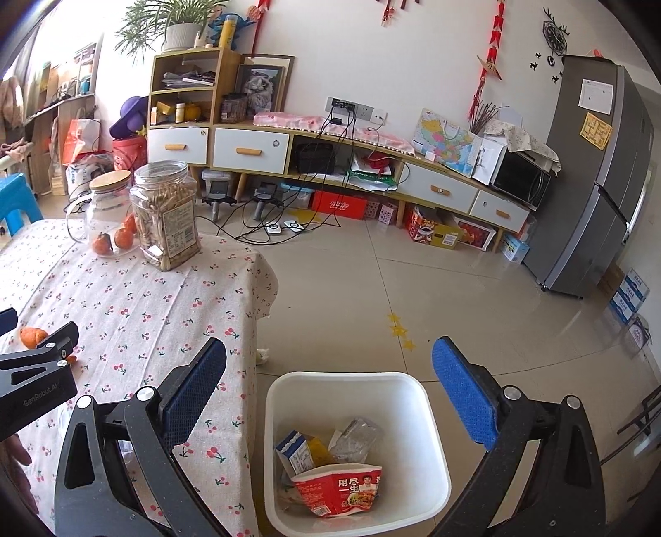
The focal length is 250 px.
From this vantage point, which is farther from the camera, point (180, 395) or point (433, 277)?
point (433, 277)

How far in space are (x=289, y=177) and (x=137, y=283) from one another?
3.199 ft

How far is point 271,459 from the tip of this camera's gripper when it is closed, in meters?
0.206

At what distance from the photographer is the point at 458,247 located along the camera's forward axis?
4.562 feet

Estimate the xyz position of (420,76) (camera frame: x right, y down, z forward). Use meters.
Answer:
(0.501, -1.083, 1.055)

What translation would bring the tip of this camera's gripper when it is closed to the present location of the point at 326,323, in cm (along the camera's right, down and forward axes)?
(-1.3, 12.2, 61.4)

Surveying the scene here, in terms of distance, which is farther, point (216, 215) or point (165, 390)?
point (216, 215)

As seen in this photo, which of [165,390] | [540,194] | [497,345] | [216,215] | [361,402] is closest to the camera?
[165,390]

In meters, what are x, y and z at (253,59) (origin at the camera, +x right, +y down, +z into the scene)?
(-0.420, -1.139, 0.977)

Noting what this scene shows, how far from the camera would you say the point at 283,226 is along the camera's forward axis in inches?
44.15

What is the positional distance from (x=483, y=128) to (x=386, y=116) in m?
0.616

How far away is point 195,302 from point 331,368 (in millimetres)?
424

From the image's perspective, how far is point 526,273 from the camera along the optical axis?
1.378m

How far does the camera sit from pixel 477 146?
3.947 ft

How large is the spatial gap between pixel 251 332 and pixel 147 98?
1.394 meters

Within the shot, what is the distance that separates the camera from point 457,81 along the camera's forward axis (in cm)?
104.0

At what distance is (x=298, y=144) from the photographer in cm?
111.4

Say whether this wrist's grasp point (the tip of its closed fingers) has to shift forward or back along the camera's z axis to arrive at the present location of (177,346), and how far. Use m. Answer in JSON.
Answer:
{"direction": "forward", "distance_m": 0.119}

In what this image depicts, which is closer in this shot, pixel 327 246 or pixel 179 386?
pixel 179 386

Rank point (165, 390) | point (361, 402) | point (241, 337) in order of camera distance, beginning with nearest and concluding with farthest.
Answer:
point (165, 390)
point (241, 337)
point (361, 402)

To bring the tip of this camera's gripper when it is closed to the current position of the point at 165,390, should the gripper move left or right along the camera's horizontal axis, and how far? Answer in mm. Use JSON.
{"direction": "left", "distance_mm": 57}

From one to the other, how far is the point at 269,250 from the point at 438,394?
773mm

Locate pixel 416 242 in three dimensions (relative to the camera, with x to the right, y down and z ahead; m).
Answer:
(0.455, -0.147, 1.296)

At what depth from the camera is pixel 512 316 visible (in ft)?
3.147

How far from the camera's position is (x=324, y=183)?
1176 mm

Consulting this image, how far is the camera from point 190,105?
976 mm

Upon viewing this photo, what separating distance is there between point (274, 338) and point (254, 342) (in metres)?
0.354
